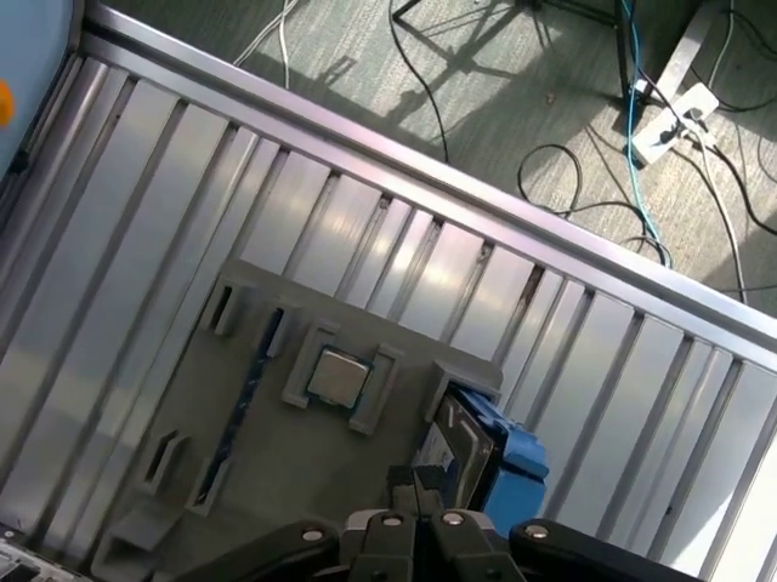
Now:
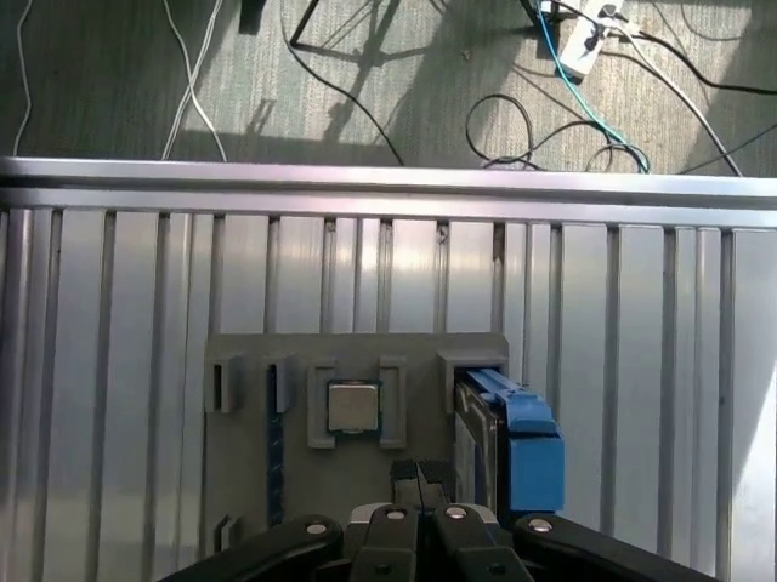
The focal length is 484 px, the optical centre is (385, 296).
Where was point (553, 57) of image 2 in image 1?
[626, 134]
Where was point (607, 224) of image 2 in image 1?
[635, 309]
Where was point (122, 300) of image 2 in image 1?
[160, 188]
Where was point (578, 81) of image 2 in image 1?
[640, 167]
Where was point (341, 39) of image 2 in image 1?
[442, 32]
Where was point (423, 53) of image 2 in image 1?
[510, 79]
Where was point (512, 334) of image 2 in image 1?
[510, 372]
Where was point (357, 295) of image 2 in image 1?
[383, 276]
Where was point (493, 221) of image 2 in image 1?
[535, 262]
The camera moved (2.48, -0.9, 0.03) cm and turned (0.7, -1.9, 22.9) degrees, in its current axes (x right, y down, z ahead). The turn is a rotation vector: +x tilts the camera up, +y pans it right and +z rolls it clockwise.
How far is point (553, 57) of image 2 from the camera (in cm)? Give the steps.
Same point in image 1: (626, 134)
Lens distortion: small
With the camera's turn undone = (626, 134) rotated by (-0.7, 1.9, -22.9) degrees = (562, 53)
Disparity in x = 562 - 553 = 9 px, too small to triangulate
Depth by eye ≈ 118.5 cm
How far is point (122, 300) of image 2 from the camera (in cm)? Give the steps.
Same point in image 1: (160, 188)
Lens distortion: small
With the camera's turn undone = (160, 188) rotated by (-0.7, 1.9, -22.9) degrees = (157, 287)
Disparity in x = 157 - 122 = 35 px
Pixels from centre = 157 - 385 = -228 px
Depth = (focal length · move right - pixels from centre · move ahead) / disparity = (484 · 2.48 - (-228) · 0.03) / 35 = (1200.32 - (-6.84)) / 35 = 1207.16 / 35 = 34.5 cm
